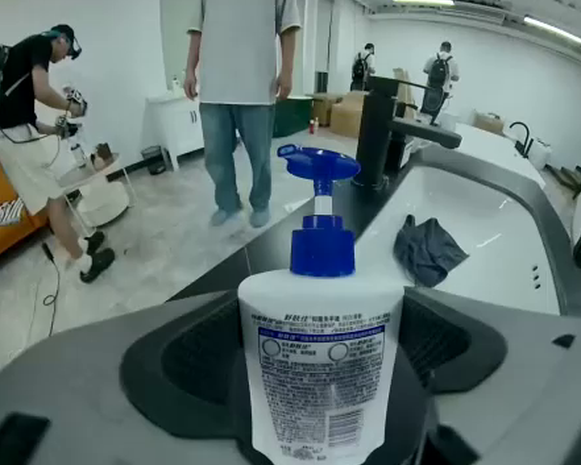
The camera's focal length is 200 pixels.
How far is the white pump bottle near <319, 365> from where the picture was taken?
Answer:
68 mm
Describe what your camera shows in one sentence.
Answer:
A white bottle with a blue pump top is right in front of your gripper, beside a sink with a black faucet, while several people stand or work in a bright, white-walled room.
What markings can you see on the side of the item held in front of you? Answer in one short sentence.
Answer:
It has dense printed text, a blue band and a barcode.
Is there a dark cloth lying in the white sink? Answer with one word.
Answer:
Yes
